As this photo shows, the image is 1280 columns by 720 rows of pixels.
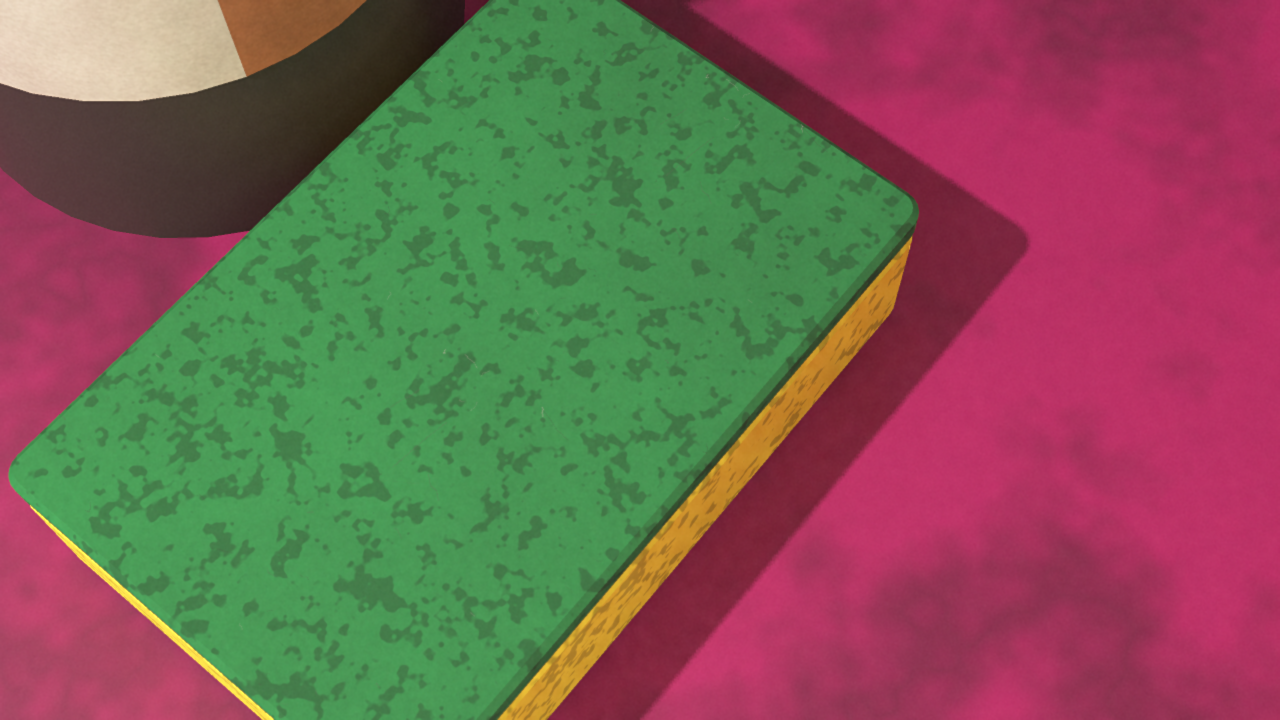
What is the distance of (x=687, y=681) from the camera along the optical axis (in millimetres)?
250

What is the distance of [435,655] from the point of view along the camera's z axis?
0.720 ft

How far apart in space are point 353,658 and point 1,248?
10.7 centimetres

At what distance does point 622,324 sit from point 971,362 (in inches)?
2.48

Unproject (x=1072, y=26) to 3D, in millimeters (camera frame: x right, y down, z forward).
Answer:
(74, -57, 297)

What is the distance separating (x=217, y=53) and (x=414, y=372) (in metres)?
0.052

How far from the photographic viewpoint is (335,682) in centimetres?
21.8

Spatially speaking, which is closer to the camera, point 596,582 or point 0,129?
point 596,582

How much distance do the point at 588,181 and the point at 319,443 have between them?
5.4cm

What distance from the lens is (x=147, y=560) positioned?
0.738 feet

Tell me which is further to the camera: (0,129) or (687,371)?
(0,129)

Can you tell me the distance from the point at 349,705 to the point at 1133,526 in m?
0.119

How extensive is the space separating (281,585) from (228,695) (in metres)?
0.035

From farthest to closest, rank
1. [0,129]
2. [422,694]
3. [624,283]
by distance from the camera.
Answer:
[0,129], [624,283], [422,694]

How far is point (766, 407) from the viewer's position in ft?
0.792

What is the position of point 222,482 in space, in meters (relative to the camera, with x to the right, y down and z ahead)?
(-0.055, 0.016, 0.230)

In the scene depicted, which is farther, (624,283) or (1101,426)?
(1101,426)

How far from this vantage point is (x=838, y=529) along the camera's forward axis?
10.20 inches

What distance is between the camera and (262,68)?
247 mm

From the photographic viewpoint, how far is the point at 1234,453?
0.865 feet

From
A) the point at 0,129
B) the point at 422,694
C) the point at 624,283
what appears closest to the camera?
the point at 422,694

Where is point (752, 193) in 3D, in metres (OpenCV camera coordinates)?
(0.016, -0.024, 0.247)

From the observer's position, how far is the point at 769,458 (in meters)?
0.264
